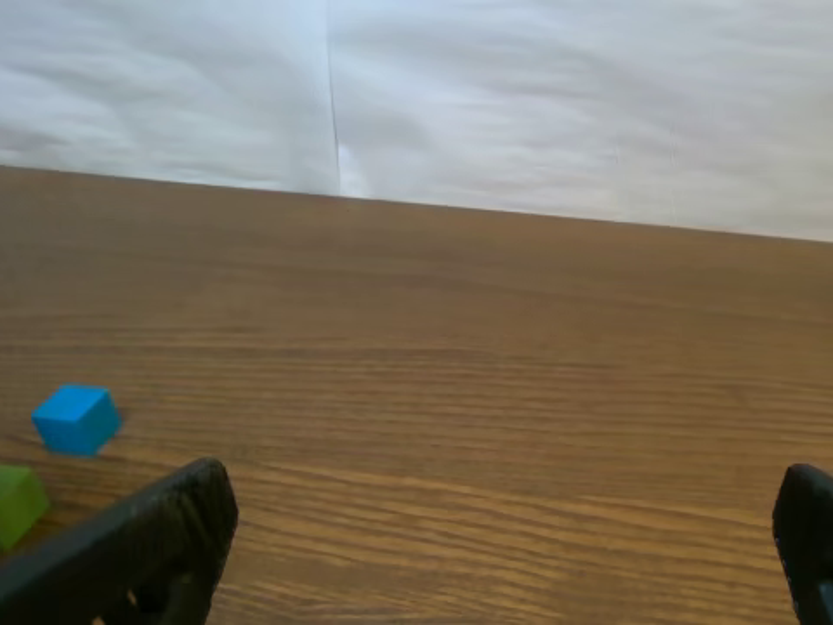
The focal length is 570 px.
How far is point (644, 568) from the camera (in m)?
0.277
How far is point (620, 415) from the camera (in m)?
0.368
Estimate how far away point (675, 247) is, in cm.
58.5
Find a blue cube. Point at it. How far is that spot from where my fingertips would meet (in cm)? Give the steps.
Where the fingertips would meet: pixel (502, 493), depth ≈ 9.9 cm
Blue cube: pixel (75, 417), depth ≈ 30.0 cm
Forward = object depth − fingertip depth = 30.0 − 9.9 = 20.1 cm
Right of the fingertips ≈ -22.6 cm
Down from the fingertips ≈ 2.2 cm
Total distance = √(forward² + right² + down²) = √(20.1² + (-22.6)² + 2.2²) = 30.3 cm
